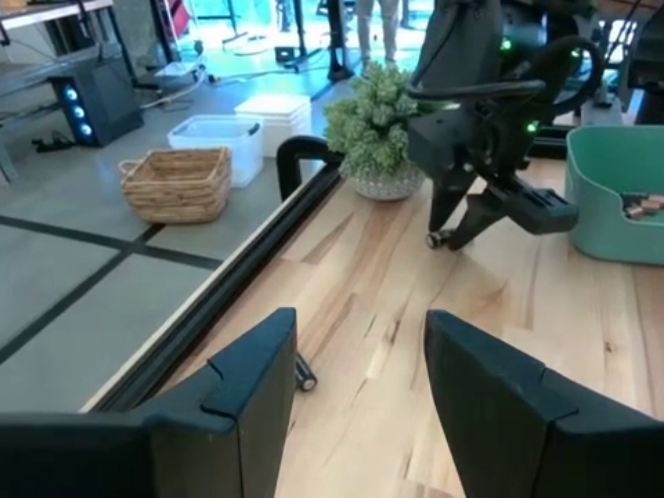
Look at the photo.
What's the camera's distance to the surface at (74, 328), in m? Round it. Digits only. 1.6
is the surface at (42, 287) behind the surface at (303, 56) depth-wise No.
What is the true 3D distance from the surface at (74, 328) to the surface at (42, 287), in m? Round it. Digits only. 0.4
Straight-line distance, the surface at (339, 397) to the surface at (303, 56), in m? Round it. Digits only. 4.5
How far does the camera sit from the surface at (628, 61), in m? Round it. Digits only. 0.5
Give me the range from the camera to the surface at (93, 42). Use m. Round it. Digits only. 3.2
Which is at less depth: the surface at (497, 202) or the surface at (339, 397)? surface at (339, 397)
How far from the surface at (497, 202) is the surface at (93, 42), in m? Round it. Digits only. 3.7
